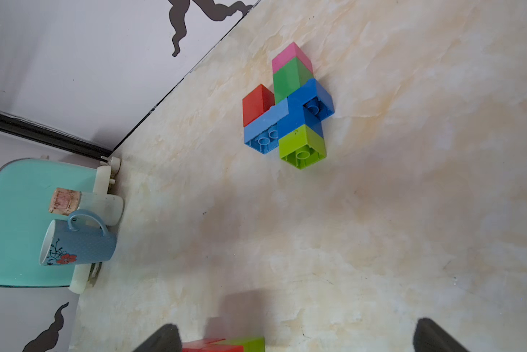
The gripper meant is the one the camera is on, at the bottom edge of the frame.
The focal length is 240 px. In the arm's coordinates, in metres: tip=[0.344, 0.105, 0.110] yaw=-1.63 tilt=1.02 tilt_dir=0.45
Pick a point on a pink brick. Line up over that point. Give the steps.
Pink brick: at (292, 52)
Going straight down, the gripper lands at: (387, 321)
Gap right in the image ≈ -0.052 m
Gap up in the image ≈ 0.229 m
Image right, in the arm's axes = (cos(yaw), sin(yaw)) = (cos(-1.63), sin(-1.63)) = (-0.059, -0.998)
Image up, in the arm's axes = (-sin(yaw), cos(yaw)) = (0.998, -0.059)
Move = gap right × image right + gap up × image up = -0.052 × (-0.059, -0.998) + 0.229 × (0.998, -0.059) = (0.232, 0.038) m
New position = tip + move = (0.344, 0.105) + (0.232, 0.038) = (0.576, 0.143) m
Distance to move = √(0.232² + 0.038²) = 0.235 m
Lined up before the move (within 0.02 m)? 0.235 ≥ 0.02, so no
